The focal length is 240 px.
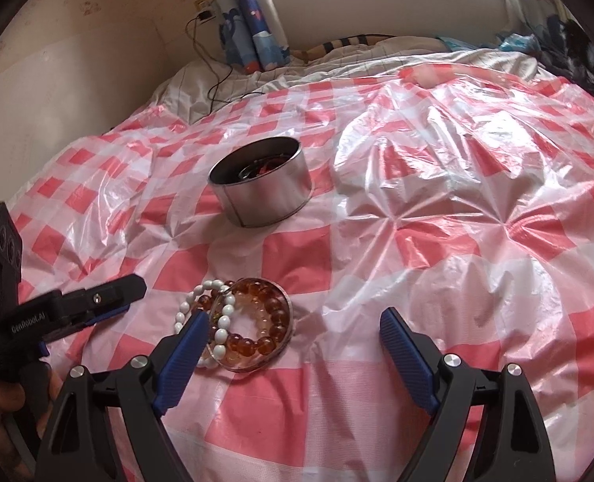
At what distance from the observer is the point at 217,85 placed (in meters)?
0.716

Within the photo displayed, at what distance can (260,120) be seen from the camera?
0.461 meters

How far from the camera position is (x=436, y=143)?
0.220m

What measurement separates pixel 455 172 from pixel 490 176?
42mm

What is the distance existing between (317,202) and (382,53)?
0.792 meters

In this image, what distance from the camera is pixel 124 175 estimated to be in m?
0.390

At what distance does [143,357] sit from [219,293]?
0.106 m

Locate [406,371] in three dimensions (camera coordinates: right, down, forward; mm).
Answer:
(42, 49, 76)

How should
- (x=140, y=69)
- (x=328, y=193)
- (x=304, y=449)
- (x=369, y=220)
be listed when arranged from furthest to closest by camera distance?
1. (x=140, y=69)
2. (x=328, y=193)
3. (x=369, y=220)
4. (x=304, y=449)

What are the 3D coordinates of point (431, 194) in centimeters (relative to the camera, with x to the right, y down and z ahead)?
(11.3, -4.0, 18.0)

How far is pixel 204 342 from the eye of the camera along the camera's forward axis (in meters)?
0.102

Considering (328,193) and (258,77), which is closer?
(328,193)

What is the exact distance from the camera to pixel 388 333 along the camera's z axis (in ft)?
0.317

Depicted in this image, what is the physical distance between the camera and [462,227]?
150 mm

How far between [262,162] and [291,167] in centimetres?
7.3

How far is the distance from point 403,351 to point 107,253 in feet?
1.302

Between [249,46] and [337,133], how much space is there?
735mm

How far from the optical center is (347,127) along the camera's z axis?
293 millimetres

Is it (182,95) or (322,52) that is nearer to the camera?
(182,95)

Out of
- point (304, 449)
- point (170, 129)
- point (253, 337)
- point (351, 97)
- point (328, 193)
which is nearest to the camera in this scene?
point (304, 449)

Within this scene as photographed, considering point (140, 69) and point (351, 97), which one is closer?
point (351, 97)

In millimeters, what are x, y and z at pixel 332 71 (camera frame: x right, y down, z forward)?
(111, -532, 617)

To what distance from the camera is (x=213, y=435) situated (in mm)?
92
